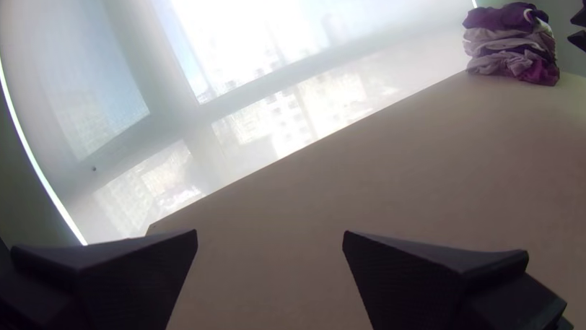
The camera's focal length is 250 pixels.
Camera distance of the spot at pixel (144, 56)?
Roughly 523 millimeters.
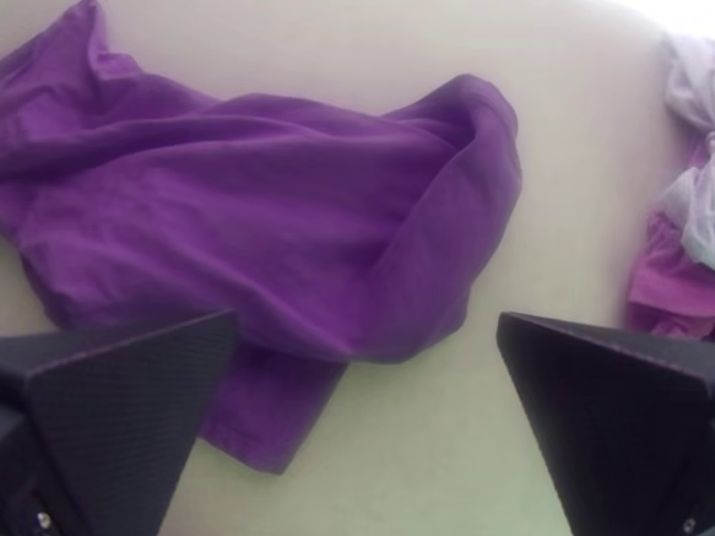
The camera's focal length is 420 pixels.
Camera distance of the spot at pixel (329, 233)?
Roughly 217 millimeters.
